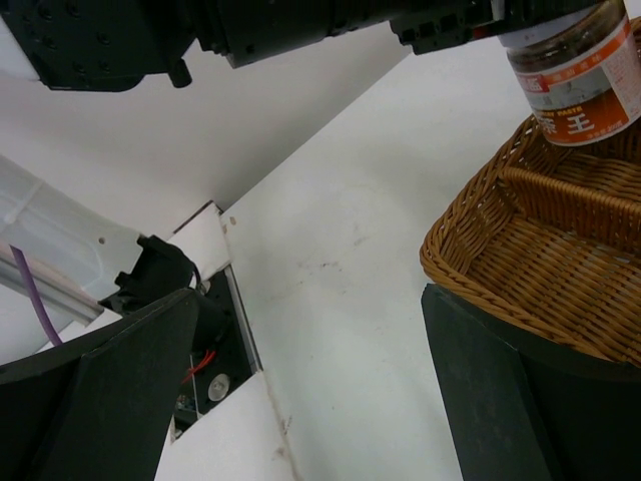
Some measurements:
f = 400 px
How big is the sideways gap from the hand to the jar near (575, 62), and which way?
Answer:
5.5 in right.
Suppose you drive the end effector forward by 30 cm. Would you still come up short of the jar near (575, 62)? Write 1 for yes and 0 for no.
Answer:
0
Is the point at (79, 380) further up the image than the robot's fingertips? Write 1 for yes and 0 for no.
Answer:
0.
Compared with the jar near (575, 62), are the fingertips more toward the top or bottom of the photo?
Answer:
Bottom.
